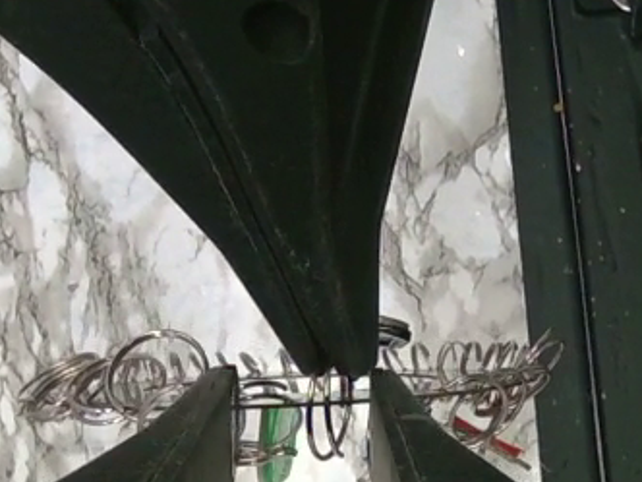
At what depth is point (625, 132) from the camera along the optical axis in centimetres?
46.3

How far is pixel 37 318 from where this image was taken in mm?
467

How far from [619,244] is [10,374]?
37.8 centimetres

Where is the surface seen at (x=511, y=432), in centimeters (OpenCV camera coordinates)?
(11.1, 11.2, 43.5)

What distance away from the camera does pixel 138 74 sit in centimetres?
10.3

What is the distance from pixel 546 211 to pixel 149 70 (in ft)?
1.294

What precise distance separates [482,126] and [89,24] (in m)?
0.398

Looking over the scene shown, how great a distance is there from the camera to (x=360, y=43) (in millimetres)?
130

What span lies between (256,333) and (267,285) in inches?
12.94

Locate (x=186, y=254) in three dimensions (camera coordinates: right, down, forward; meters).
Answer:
(-0.082, 0.009, 0.468)

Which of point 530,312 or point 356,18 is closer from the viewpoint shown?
point 356,18

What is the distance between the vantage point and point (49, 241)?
476mm

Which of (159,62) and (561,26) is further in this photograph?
(561,26)

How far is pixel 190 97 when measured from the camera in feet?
0.346

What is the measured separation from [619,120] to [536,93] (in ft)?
0.174

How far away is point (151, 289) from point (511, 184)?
0.228 meters

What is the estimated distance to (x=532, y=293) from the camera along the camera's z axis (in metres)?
0.452

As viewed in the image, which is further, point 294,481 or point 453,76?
point 453,76

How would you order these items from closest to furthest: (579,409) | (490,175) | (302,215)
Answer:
(302,215) → (579,409) → (490,175)

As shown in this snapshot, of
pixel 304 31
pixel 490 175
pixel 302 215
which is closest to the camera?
pixel 304 31

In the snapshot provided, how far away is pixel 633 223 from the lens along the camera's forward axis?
1.483ft

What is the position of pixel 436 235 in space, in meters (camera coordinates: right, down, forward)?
(0.070, -0.003, 0.459)

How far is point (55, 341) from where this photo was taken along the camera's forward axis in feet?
1.522
